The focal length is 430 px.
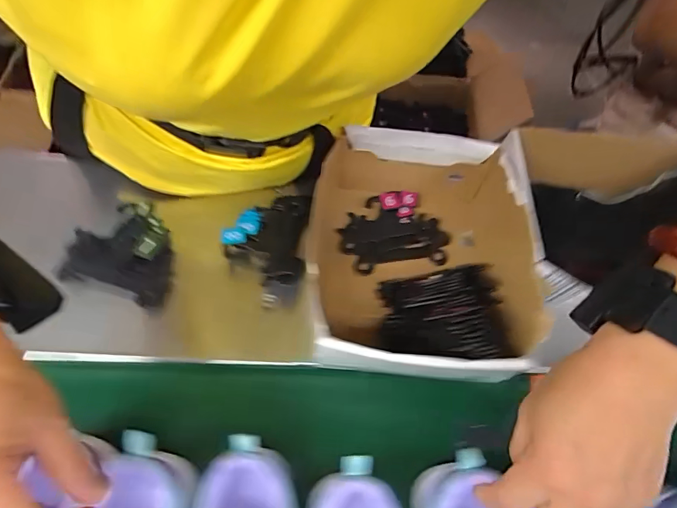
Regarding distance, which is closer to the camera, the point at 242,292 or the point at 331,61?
the point at 331,61

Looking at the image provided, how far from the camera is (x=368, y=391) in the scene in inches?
18.37

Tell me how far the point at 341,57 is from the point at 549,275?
275mm

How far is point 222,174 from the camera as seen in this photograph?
42.3 cm

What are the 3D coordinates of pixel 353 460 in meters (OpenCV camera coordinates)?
(0.011, 0.156, 0.321)

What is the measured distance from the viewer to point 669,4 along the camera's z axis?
0.60 m

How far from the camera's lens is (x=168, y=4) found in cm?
17.7

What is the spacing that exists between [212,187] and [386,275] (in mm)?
207

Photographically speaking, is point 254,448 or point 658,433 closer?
point 658,433

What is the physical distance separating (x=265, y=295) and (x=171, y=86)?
0.846 ft

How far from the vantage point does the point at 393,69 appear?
242 millimetres

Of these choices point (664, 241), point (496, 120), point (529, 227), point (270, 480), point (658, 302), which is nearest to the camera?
point (658, 302)

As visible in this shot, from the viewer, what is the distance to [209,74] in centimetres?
20.3

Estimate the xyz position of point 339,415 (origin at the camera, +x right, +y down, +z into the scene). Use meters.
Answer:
(0.002, 0.177, 0.465)

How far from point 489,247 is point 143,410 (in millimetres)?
403

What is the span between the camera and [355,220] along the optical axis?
49.1cm

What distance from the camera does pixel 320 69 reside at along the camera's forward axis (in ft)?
0.75

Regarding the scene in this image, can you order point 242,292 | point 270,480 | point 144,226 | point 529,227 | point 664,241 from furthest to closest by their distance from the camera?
point 242,292 → point 144,226 → point 529,227 → point 270,480 → point 664,241

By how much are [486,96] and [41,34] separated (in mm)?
1345

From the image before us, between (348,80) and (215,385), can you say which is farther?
(215,385)

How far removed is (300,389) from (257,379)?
0.05m

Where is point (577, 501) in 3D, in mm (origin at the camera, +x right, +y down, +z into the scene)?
(120, 124, 214)

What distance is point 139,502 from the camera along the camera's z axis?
0.31 meters
